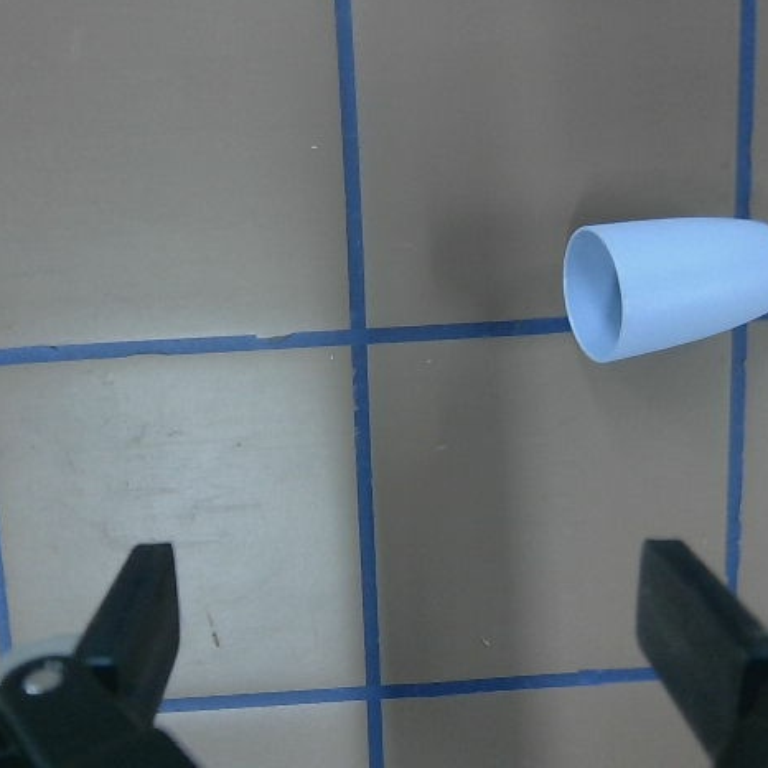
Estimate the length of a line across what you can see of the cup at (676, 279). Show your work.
True span ≈ 7.0 cm
Opposite edges: (668, 219), (686, 342)
Span in the image = √((686 − 668)² + (342 − 219)²) = 124 px
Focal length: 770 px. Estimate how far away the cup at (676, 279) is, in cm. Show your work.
Depth = focal length × true span ÷ span in the image = 770 × 7.0 ÷ 124 = 43.5 cm
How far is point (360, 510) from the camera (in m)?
0.505
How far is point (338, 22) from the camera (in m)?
0.461
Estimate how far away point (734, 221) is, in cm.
44.7
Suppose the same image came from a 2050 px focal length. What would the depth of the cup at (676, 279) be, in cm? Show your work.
Depth = focal length × true span ÷ span in the image = 2050 × 7.0 ÷ 124 = 115.7 cm
